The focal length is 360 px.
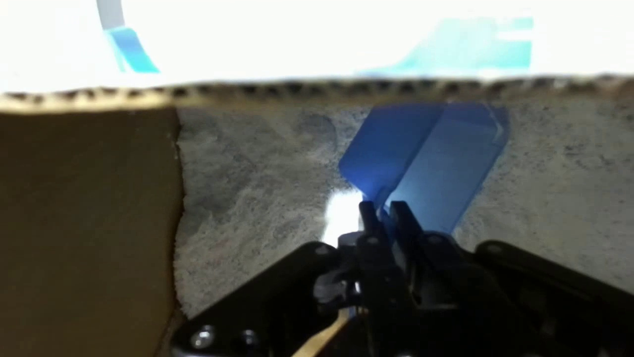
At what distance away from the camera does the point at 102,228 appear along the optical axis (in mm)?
111

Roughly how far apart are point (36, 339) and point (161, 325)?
78 millimetres

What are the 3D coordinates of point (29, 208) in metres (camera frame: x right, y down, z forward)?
(-0.065, 0.006, 0.081)

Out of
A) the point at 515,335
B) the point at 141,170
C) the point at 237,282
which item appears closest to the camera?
the point at 515,335

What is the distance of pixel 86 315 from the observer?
0.105m

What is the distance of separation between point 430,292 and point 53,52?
29.5cm

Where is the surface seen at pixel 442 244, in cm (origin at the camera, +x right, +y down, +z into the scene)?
(4.3, 2.2, 12.5)

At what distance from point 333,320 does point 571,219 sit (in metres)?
0.180

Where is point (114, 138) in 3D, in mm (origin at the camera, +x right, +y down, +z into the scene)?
(-65, -14, 116)

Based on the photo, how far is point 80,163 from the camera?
3.89 inches

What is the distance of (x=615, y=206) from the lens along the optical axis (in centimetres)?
21.0

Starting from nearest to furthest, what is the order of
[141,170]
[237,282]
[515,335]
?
[515,335]
[141,170]
[237,282]

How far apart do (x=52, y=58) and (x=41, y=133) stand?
0.232m

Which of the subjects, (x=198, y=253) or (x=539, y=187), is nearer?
(x=198, y=253)

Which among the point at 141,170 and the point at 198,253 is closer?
the point at 141,170

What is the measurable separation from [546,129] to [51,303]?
258 millimetres

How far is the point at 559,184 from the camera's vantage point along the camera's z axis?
0.225m

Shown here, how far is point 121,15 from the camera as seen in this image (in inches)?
10.28

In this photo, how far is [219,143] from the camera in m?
0.190

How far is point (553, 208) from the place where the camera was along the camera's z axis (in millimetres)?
227

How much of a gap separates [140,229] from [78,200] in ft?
0.127

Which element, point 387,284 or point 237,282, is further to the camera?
point 237,282

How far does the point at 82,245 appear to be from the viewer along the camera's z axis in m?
0.102
